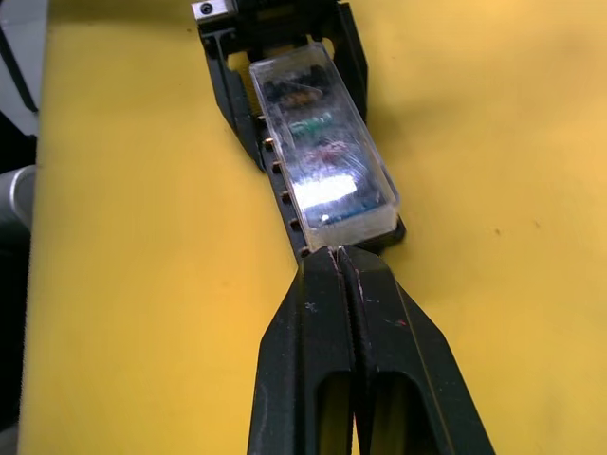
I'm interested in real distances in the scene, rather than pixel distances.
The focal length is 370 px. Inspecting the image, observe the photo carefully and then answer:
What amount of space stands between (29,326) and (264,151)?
0.448 feet

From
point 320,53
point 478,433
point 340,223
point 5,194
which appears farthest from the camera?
point 5,194

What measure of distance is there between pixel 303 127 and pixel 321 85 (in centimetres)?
2.6

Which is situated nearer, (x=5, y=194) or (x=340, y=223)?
(x=340, y=223)

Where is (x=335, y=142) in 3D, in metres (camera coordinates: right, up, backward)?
(0.014, 0.035, -0.159)

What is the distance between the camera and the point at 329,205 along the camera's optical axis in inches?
5.69

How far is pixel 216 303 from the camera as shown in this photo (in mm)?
166

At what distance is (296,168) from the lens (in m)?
0.155

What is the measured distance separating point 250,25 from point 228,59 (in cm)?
3.0

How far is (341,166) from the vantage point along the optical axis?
0.152m

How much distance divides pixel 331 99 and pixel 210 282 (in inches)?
4.01

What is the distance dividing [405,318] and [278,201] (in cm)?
11.2

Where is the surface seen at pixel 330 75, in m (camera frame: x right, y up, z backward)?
(0.014, 0.072, -0.176)

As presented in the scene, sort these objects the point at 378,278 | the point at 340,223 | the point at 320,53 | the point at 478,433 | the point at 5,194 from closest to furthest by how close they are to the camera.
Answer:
the point at 478,433 → the point at 378,278 → the point at 340,223 → the point at 320,53 → the point at 5,194

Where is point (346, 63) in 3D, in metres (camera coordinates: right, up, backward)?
(0.024, 0.085, -0.193)

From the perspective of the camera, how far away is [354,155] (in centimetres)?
15.4

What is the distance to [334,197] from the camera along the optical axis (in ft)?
0.478

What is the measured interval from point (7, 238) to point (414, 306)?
379 millimetres

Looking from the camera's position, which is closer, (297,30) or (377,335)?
(377,335)

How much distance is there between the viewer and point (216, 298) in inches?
6.60

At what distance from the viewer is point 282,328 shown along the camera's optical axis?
67 mm

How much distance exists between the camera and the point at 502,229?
181 millimetres
